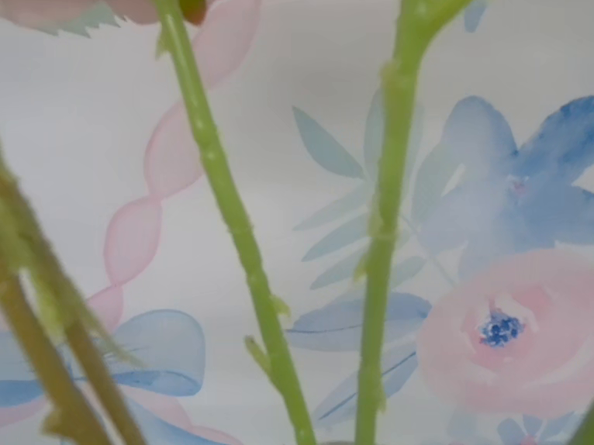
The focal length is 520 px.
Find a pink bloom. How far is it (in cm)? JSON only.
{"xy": [523, 339], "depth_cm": 32.6}
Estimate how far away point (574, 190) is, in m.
0.283
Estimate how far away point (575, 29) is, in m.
0.245
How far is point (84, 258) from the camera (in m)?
0.280
